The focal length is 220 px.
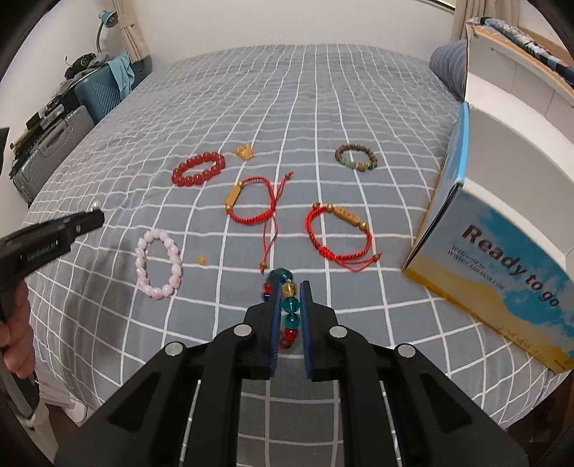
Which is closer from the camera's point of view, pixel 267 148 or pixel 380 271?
pixel 380 271

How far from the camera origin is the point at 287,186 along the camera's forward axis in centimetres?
24.9

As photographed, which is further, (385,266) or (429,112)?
(429,112)

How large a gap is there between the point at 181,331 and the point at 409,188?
0.968 ft

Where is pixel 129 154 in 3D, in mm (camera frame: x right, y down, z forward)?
(-344, -167, 348)

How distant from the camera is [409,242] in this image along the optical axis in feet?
0.679

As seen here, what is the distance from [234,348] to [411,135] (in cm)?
42.7

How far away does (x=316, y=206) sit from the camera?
225mm

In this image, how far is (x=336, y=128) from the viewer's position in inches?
13.67

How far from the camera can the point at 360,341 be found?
6.9 cm

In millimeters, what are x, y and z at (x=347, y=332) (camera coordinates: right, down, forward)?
(20, 37, 75)

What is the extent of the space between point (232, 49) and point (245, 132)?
867 mm

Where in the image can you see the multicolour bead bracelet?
[290,309]

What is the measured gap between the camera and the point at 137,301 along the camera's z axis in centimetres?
17.5

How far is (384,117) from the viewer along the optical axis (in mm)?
393

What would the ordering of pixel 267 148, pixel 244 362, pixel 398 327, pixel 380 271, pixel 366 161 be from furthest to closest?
pixel 267 148, pixel 366 161, pixel 380 271, pixel 398 327, pixel 244 362

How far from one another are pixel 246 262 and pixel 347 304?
0.097 m

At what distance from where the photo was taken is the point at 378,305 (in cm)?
17.0
